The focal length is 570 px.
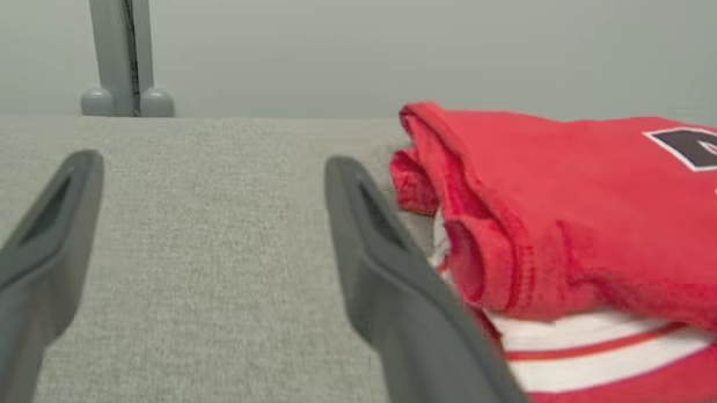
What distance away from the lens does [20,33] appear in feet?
1.768

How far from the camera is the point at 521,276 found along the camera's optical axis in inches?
8.24

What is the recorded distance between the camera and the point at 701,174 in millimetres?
297

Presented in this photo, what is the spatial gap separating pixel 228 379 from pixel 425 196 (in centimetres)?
13.1

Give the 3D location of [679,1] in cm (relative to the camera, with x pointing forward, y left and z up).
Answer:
(63.7, -32.1, 20.5)

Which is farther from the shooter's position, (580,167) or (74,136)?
(74,136)

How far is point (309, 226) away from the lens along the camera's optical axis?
0.878ft

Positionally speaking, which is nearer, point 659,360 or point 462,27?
point 659,360

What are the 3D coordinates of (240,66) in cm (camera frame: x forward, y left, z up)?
(61.0, 12.9, 15.0)

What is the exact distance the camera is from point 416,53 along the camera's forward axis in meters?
0.633

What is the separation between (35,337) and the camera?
68 millimetres

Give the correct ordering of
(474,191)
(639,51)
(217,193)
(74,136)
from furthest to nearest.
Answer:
(639,51) → (74,136) → (217,193) → (474,191)

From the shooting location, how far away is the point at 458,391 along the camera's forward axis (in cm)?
7.2

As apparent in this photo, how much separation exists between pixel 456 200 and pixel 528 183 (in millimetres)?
29

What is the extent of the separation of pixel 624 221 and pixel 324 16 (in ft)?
1.385

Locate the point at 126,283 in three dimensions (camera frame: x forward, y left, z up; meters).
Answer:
(0.219, 0.093, -0.034)

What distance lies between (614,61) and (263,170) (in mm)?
508

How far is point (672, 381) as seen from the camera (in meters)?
0.221

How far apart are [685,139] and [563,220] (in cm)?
14.1

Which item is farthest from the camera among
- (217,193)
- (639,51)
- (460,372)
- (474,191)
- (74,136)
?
(639,51)

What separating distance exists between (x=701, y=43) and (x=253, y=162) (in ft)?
1.860

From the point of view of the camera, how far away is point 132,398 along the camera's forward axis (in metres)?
0.181

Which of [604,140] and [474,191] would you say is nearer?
[474,191]
